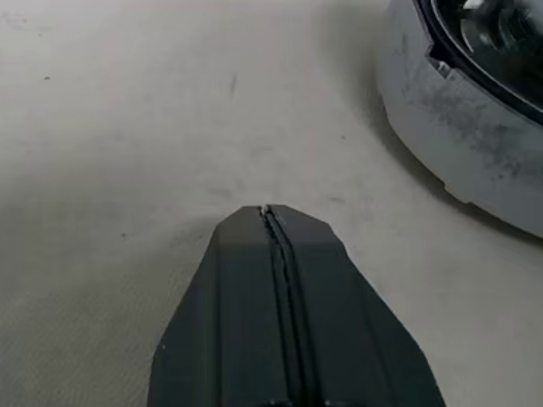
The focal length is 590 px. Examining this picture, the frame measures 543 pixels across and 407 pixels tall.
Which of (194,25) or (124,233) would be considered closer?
(124,233)

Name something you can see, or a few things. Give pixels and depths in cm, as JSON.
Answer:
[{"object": "round silver motor housing", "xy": [480, 154], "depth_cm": 10.7}]

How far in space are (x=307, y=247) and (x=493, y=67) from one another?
62 mm

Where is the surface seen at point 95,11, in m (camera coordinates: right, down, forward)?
(-0.043, -0.047, 0.136)

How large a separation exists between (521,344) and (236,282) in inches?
2.41

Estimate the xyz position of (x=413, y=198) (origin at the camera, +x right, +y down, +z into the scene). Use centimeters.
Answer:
(2.8, -0.1, 12.0)

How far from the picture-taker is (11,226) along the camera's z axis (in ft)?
0.32

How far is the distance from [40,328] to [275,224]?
0.04 metres

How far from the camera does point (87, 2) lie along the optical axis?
13.7 cm

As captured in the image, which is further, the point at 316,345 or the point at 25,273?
the point at 25,273

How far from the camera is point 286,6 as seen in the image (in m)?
0.15

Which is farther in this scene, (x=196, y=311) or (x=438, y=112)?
(x=438, y=112)

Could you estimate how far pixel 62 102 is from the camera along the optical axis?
11.7 cm

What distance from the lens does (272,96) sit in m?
0.13

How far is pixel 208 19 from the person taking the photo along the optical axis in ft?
0.46

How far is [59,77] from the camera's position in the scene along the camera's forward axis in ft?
0.40

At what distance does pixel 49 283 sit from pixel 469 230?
80mm

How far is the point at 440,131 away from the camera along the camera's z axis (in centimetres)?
11.1
